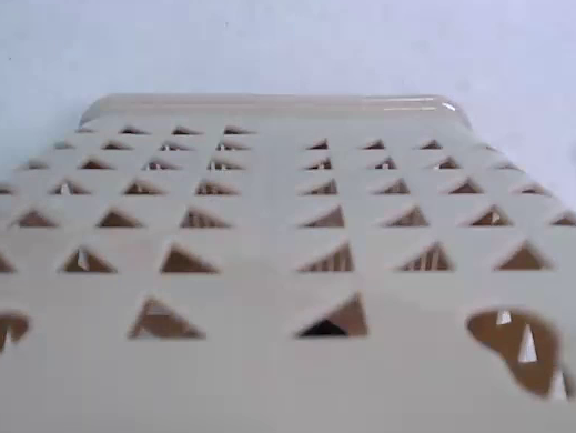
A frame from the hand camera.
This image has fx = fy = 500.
Input: How far back from the lens is the spot at (543,140) in cm? Round it.
Output: 21
Input: How far from the camera would you say the spot at (323,37) is in cm? Round it.
Output: 22
Input: How far does the camera sit from the spot at (442,78) in cm? Round it.
Output: 22
Input: How far away from the viewer does the spot at (453,72) sit in cm? Round it.
Output: 22
Input: What is the Euclidean distance between the spot at (543,140) and the spot at (62,42) in cm? Round it.
Output: 22
Input: What's the camera's distance to the spot at (62,42) in cm? Round it.
Output: 24
Input: i need the depth for the spot at (365,48)
Report lengths in cm. Round it.
Output: 22
Input: What's the depth of the spot at (168,48) in this frame in cm? Round it.
Output: 23
